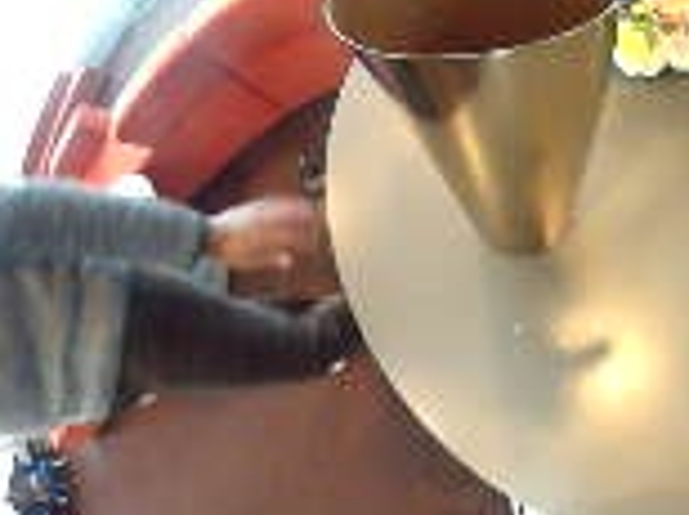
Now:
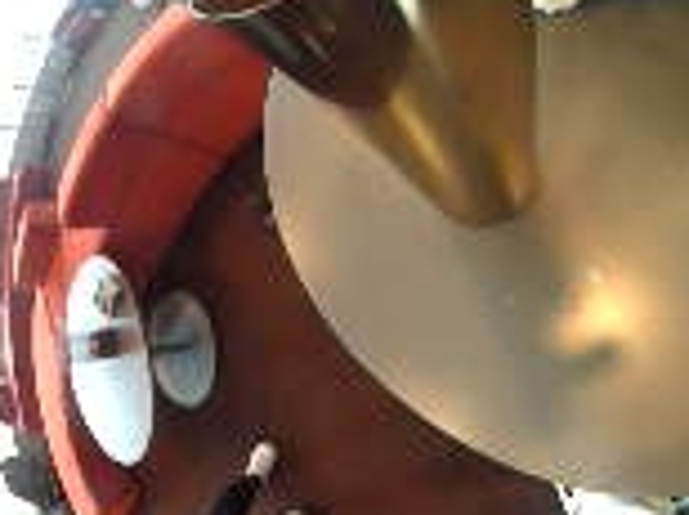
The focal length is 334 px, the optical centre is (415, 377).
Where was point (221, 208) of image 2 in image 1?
[266, 157]
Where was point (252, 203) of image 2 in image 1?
[299, 163]
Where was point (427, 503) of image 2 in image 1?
[389, 492]
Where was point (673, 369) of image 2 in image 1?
[648, 428]
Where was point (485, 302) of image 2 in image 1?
[495, 321]
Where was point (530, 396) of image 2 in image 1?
[512, 417]
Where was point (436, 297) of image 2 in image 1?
[452, 305]
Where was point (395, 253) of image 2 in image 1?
[426, 254]
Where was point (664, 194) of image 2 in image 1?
[685, 269]
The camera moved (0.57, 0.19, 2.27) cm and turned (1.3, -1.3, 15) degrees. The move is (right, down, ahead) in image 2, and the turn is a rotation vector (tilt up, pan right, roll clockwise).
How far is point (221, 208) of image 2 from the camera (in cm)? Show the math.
In image 1: (266, 157)
Lens distortion: too large to triangulate
Depth by eye ≈ 134.7 cm
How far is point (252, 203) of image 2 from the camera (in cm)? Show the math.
In image 1: (299, 163)
Lens distortion: too large to triangulate
Depth by eye ≈ 129.5 cm
